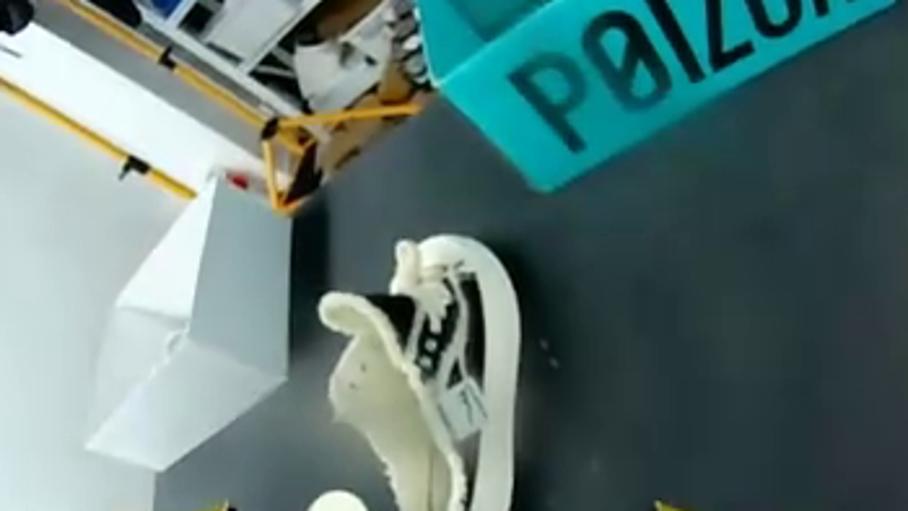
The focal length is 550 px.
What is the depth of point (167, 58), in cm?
177.9
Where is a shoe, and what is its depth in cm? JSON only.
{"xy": [439, 385], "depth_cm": 37.2}
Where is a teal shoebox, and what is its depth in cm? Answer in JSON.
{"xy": [678, 6], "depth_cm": 32.1}
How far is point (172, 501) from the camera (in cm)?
74.8
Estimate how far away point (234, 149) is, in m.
2.290
